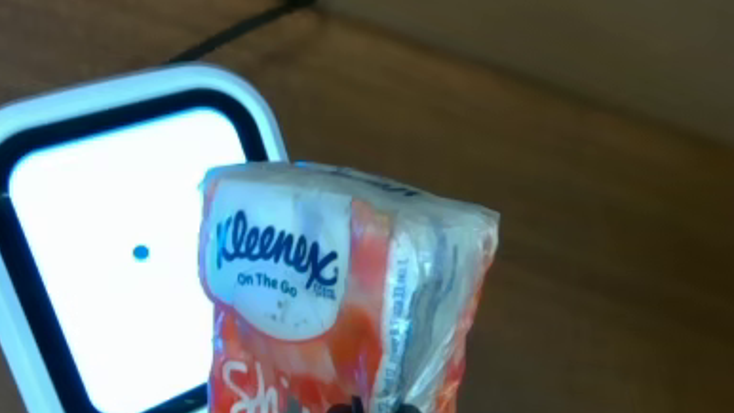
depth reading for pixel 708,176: 38.3 centimetres
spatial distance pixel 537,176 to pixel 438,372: 25.3 centimetres
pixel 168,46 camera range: 27.8 centimetres
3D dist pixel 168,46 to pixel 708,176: 32.6 centimetres
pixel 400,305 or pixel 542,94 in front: Pixel 400,305
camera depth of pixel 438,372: 9.6 centimetres
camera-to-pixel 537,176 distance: 33.2 centimetres
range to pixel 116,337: 16.3 centimetres
